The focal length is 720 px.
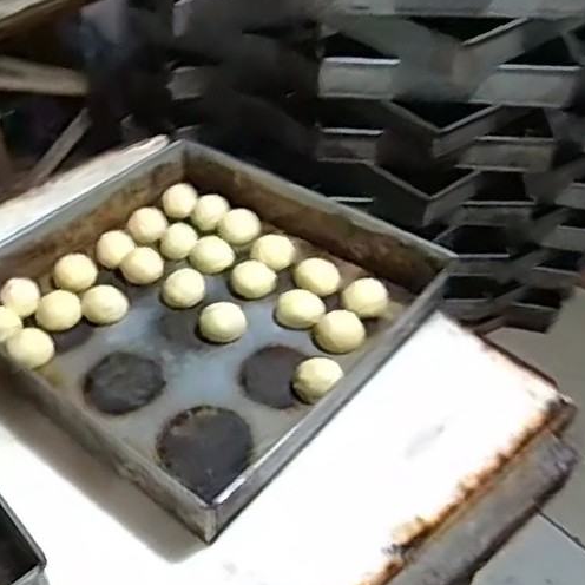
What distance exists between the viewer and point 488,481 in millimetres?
676

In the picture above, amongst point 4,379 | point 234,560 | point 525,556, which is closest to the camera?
point 234,560

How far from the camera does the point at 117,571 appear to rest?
0.591 meters

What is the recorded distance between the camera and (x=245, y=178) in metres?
0.927

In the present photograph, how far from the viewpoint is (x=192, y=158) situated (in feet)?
3.138

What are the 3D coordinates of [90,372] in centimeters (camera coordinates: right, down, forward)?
(-21.8, 8.5, 74.3)

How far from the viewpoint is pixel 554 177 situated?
5.588 feet

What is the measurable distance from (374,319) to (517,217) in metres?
0.643

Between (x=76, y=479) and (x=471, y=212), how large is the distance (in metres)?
0.970

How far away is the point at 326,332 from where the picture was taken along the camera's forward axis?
0.792 m

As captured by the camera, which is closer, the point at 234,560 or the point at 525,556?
the point at 234,560

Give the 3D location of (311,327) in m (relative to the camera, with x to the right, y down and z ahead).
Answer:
(0.017, 0.039, 0.803)

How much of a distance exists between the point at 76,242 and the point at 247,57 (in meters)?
0.704

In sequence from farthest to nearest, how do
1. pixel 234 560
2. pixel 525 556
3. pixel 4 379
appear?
pixel 525 556 → pixel 4 379 → pixel 234 560

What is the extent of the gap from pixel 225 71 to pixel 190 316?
776 millimetres

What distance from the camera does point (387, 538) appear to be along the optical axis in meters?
0.623

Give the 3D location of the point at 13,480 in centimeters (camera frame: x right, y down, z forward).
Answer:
(-26.3, 17.7, 64.0)

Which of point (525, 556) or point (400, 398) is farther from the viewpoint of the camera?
point (525, 556)

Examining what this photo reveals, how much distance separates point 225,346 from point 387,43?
24.57 inches

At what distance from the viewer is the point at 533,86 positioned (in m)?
1.162

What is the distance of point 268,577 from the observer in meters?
0.591

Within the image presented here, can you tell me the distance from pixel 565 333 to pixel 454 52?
1088 mm
